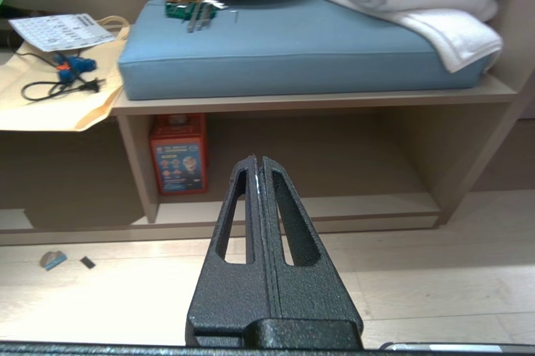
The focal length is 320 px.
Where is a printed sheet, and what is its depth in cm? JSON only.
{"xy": [60, 30], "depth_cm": 82.2}
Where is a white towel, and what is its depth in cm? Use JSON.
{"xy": [457, 34], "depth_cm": 59.8}
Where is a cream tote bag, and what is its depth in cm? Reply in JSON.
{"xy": [26, 106], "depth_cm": 61.2}
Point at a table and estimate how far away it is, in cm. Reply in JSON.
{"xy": [308, 98], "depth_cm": 63.8}
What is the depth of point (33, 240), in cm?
87.5
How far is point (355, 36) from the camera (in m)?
0.620
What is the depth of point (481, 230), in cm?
91.9
